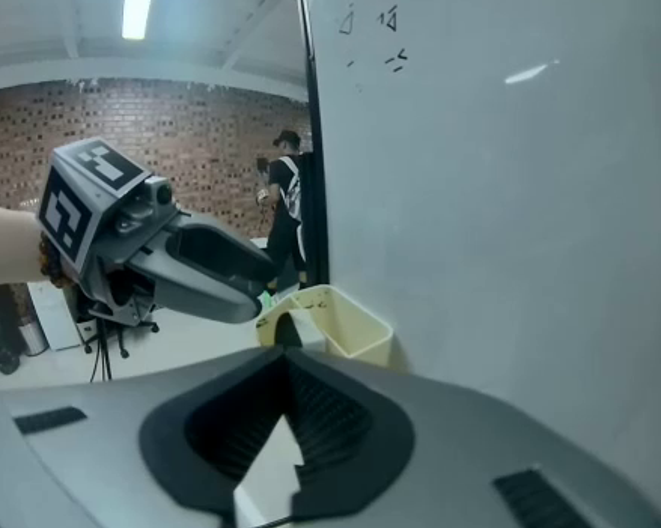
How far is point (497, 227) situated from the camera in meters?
0.114

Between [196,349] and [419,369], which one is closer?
[419,369]

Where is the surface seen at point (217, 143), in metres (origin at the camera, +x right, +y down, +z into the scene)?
(-1.251, -1.351, 2.106)

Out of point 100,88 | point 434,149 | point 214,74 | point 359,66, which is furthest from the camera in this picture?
point 214,74

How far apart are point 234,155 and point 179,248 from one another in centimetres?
264.0

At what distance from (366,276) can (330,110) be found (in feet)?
0.579

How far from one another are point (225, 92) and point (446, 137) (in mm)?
2973

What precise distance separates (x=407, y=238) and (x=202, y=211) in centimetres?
251.7

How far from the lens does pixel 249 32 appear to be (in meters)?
1.433

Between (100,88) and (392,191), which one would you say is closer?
(392,191)

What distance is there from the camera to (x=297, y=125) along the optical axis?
287.3 cm

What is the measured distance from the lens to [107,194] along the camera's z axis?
99mm

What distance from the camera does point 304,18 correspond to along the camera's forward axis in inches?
7.32

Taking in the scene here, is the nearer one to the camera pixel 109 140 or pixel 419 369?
pixel 419 369

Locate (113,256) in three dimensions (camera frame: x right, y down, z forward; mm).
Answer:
(-141, 0, 108)

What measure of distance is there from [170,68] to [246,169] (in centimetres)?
148.1

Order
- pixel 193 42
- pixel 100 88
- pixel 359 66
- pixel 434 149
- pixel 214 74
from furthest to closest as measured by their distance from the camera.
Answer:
pixel 214 74 > pixel 193 42 > pixel 100 88 > pixel 359 66 > pixel 434 149

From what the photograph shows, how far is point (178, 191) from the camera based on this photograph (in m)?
1.923

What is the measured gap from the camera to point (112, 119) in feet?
4.083

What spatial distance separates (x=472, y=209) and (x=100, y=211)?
22.4 cm

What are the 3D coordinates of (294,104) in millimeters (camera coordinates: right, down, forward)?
(-456, -2303, 2751)

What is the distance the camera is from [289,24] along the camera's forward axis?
1.512 m

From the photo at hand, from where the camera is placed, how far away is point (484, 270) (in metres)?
0.127
